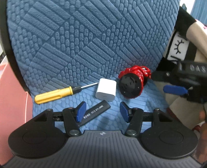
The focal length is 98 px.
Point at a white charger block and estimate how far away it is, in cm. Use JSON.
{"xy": [106, 91], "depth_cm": 20.4}
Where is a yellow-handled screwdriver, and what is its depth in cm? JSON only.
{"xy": [54, 93], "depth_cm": 19.1}
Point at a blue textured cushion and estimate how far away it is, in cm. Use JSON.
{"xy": [90, 45], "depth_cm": 16.5}
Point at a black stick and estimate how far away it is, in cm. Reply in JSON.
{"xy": [97, 112], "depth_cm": 18.8}
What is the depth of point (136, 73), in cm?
19.8
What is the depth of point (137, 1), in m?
0.12
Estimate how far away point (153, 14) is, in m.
0.14
